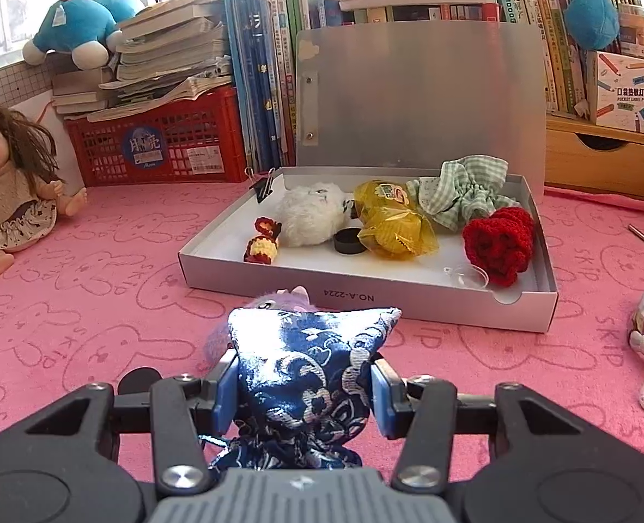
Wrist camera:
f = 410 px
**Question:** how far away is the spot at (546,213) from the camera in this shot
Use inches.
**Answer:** About 16.0 inches from the camera.

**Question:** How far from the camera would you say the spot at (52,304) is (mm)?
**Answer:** The spot at (52,304) sits about 346 millimetres away.

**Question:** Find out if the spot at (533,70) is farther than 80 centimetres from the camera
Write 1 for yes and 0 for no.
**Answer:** 0

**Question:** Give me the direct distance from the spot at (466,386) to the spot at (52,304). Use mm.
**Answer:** The distance is about 382 millimetres.

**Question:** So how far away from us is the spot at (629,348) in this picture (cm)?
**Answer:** I'd say 22.5 centimetres.

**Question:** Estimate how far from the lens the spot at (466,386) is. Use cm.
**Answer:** Depth: 22.6 centimetres.

